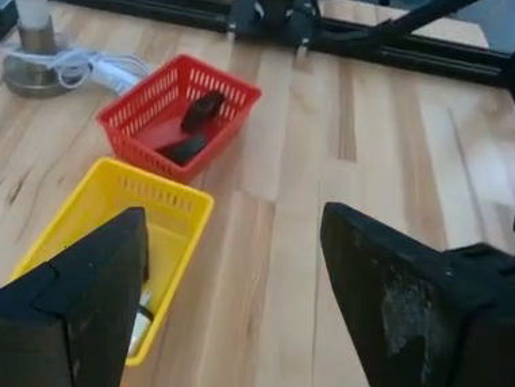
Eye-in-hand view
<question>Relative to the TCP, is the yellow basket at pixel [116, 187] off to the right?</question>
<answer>No.</answer>
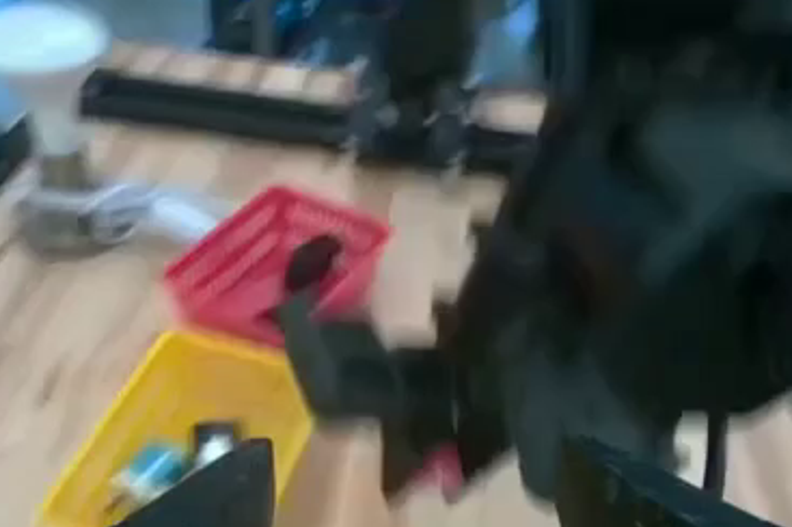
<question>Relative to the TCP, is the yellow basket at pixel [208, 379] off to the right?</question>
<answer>No.</answer>
